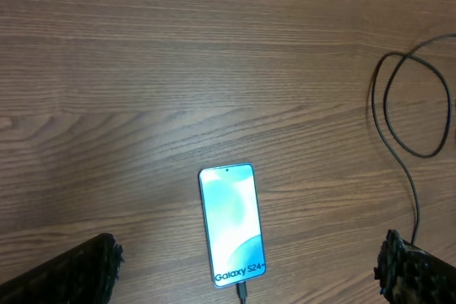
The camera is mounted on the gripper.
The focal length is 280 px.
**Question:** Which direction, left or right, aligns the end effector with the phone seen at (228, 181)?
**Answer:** left

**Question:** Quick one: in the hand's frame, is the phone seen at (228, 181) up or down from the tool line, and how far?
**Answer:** down by 12.6 centimeters

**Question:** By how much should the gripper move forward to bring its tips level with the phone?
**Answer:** 24.3 centimeters

